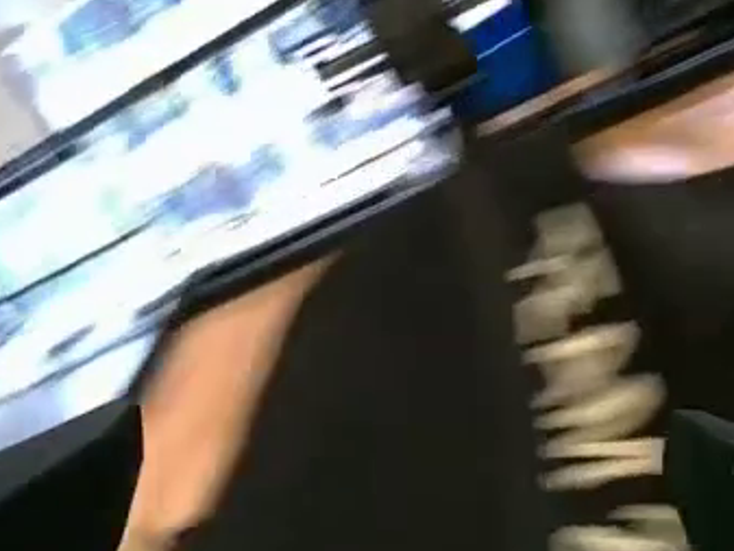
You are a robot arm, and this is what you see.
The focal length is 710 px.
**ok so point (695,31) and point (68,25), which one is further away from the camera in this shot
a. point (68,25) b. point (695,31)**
a

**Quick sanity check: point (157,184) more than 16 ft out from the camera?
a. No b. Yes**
a

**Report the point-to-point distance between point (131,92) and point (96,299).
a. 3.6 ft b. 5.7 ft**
a

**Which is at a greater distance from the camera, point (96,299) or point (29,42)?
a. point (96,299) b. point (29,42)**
a

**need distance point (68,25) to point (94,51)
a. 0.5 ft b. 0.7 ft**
a

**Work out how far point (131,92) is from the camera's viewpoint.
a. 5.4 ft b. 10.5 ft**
b

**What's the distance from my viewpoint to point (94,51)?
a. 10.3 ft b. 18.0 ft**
a

